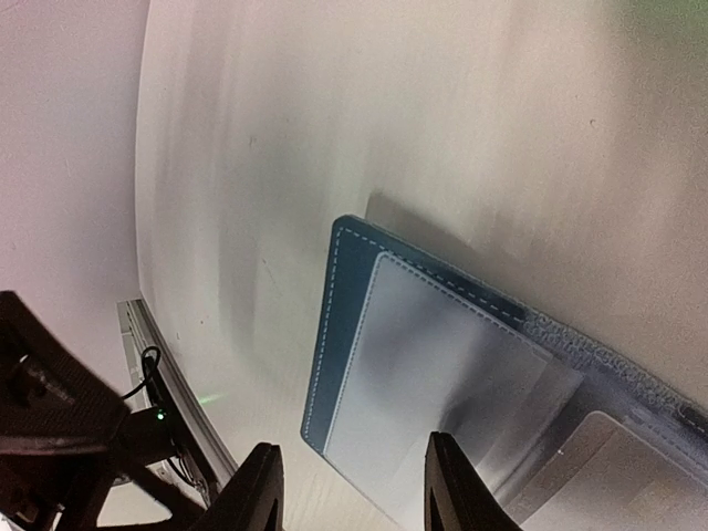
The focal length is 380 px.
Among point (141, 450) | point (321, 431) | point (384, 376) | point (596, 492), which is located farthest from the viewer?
point (141, 450)

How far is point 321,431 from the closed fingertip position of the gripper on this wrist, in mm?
54

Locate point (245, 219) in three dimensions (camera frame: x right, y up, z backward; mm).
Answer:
(-51, 24, -186)

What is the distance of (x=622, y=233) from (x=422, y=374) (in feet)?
0.210

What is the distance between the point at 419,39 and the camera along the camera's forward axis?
0.302 ft

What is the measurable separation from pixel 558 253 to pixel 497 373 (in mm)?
32

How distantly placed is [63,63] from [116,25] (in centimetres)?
7.0

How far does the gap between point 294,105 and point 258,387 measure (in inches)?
6.14

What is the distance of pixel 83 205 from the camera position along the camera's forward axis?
375 millimetres

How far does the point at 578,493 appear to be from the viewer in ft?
0.231

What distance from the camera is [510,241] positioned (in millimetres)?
85

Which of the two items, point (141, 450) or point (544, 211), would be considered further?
point (141, 450)

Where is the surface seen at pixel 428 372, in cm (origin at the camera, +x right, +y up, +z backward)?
(2.3, -2.9, -10.0)

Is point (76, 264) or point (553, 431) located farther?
point (76, 264)

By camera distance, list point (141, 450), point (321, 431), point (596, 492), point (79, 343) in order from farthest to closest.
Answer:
point (79, 343) > point (141, 450) > point (321, 431) > point (596, 492)

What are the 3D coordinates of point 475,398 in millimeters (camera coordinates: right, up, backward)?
(34, -35, -92)

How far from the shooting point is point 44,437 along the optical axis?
7.3 cm

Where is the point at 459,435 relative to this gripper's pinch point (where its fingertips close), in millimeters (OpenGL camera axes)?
(33, 5, -3)

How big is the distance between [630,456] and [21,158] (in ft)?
1.664

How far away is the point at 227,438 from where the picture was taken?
0.945 feet

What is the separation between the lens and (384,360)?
0.364ft

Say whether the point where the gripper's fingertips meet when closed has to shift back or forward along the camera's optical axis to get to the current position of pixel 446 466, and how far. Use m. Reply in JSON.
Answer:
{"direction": "back", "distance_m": 0.018}

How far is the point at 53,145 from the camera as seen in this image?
32.0 centimetres

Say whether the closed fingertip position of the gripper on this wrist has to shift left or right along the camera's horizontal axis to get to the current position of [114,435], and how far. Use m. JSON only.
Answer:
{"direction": "left", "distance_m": 0.061}

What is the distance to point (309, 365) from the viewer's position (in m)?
0.163

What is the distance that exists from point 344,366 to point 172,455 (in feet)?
1.183

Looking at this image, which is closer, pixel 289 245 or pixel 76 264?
pixel 289 245
